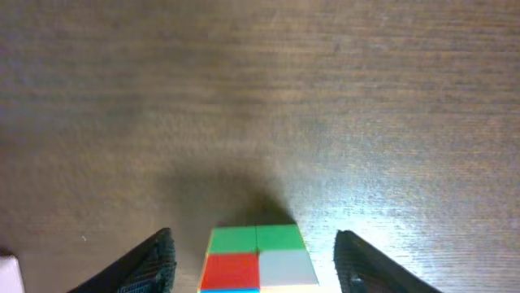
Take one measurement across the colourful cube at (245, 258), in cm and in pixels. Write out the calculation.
Physical span ≈ 4.8 cm
Opposite edges: (205, 258), (309, 258)
Span in pixels = 309 − 205 = 104 px
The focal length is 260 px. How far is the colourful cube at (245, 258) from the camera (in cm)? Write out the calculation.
Depth = focal length × physical span ÷ span in pixels = 260 × 4.8 ÷ 104 = 12.0 cm
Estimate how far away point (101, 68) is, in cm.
13.1
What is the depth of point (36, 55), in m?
0.129
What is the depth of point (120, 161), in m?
0.142
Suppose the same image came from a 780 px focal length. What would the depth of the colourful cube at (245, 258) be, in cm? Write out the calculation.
Depth = focal length × physical span ÷ span in pixels = 780 × 4.8 ÷ 104 = 36.0 cm
